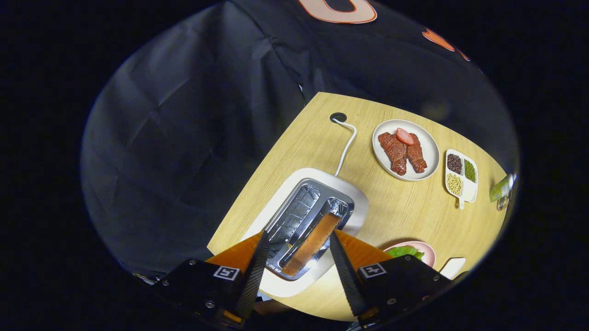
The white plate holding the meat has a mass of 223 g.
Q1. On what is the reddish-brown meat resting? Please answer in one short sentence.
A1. The reddish-brown meat is on a white plate.

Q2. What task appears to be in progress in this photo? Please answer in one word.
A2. Toasting

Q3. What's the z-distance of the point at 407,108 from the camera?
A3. around 46.4 centimeters

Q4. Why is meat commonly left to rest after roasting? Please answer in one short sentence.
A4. Resting helps the meat retain its juices when it is cut.

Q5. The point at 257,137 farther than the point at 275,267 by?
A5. around 61.8 centimeters

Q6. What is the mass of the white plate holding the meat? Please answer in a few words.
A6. 223 g

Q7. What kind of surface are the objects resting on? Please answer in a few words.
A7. A light wooden tabletop

